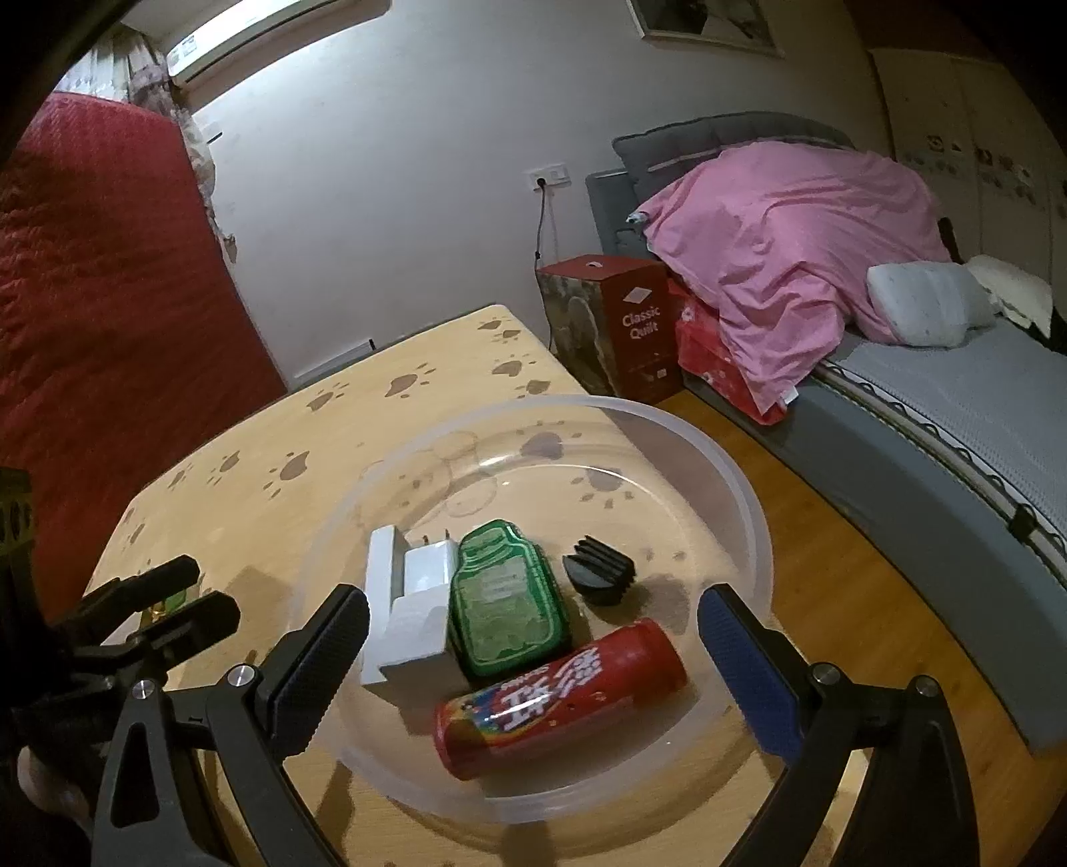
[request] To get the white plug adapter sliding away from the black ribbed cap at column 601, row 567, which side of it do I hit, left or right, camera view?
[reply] Right.
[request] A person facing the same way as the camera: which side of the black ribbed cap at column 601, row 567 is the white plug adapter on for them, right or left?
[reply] Left.
